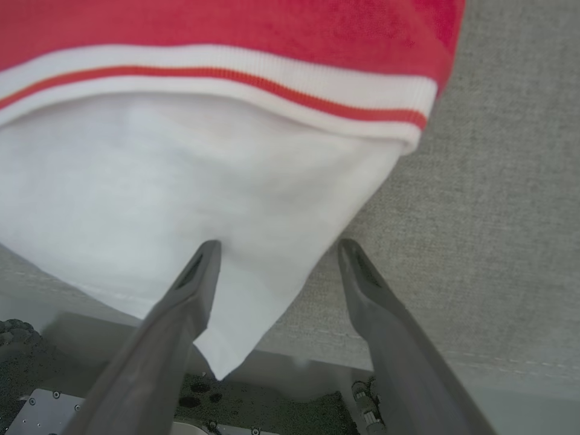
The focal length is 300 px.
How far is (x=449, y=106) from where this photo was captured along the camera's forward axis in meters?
0.093

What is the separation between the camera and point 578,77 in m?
0.086

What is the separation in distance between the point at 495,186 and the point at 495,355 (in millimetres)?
68

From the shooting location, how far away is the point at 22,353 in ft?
1.214

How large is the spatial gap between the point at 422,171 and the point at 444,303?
0.050 metres

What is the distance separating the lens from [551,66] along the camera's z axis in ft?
0.283

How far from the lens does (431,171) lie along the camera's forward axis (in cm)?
9.9

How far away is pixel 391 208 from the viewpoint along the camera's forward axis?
10.3 centimetres

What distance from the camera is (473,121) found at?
0.305 ft

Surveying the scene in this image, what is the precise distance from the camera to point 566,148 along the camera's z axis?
0.091 metres

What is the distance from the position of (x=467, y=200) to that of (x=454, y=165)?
13mm

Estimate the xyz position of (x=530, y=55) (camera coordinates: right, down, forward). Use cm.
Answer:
(7.3, -4.9, 8.6)

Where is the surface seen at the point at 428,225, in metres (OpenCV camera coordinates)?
(0.048, 0.003, 0.103)

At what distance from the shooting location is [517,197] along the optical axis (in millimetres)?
95

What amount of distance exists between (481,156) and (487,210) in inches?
0.71

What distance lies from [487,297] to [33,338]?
540mm

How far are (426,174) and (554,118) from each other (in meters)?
0.041

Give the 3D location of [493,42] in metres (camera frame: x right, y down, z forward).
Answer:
(0.061, -0.053, 0.087)
